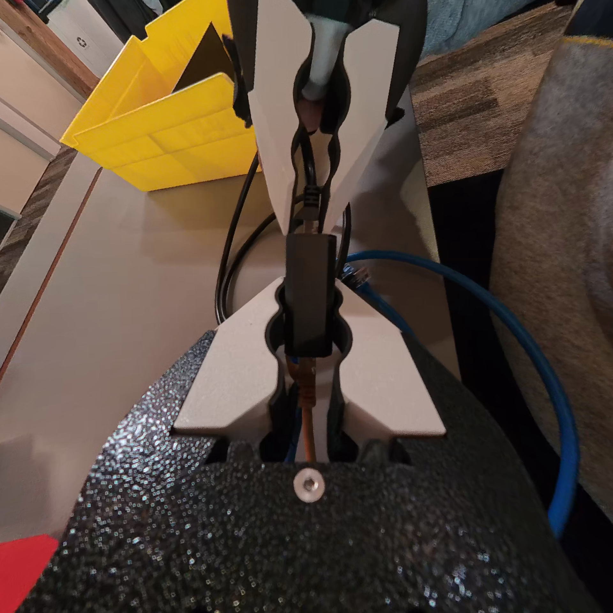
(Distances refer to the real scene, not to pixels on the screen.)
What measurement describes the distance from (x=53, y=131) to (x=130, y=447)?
524.9cm

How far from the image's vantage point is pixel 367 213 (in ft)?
0.726

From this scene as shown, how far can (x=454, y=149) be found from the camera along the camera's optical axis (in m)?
0.985

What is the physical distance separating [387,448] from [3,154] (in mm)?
4897

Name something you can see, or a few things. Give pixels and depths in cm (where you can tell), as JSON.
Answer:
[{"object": "table", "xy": [116, 265], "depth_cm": 36.1}, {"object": "black switch", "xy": [308, 291], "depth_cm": 10.5}, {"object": "orange cord", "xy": [306, 414]}]

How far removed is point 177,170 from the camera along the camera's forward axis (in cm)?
33.4

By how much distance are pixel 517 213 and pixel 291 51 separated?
0.568 ft

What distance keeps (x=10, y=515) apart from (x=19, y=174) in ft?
14.976

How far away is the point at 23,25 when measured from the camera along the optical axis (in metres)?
2.184

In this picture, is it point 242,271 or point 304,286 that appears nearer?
point 304,286

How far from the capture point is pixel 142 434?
0.202ft

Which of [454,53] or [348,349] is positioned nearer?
[348,349]

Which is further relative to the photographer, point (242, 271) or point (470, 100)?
point (470, 100)

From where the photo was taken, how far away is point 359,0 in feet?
0.389

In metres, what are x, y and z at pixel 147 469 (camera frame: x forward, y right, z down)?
(0.055, -0.034, 0.035)

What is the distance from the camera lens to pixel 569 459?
114 mm

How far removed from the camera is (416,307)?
17.5 centimetres

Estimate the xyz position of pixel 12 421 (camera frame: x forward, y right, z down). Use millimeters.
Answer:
(320, -366, 144)
